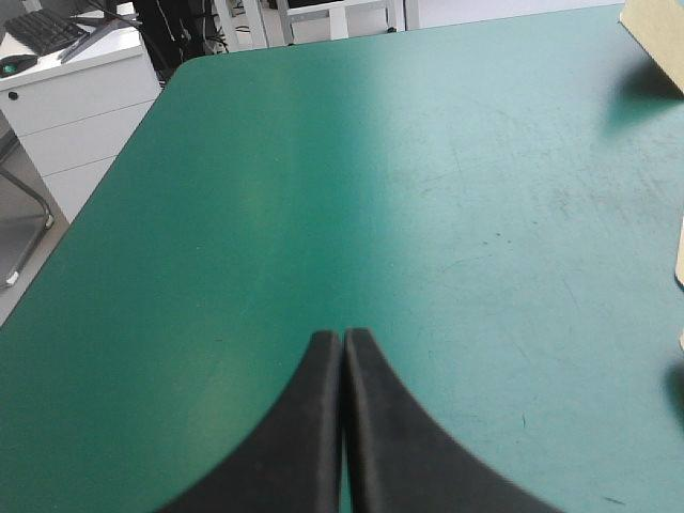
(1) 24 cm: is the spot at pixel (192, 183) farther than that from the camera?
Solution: yes
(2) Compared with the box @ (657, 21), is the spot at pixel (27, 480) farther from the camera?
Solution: no
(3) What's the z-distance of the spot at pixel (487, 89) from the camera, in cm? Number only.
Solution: 57.1
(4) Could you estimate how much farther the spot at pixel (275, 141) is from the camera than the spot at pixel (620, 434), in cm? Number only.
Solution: 28.2
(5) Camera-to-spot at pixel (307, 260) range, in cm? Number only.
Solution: 40.7
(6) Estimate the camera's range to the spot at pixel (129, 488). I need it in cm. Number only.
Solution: 28.9
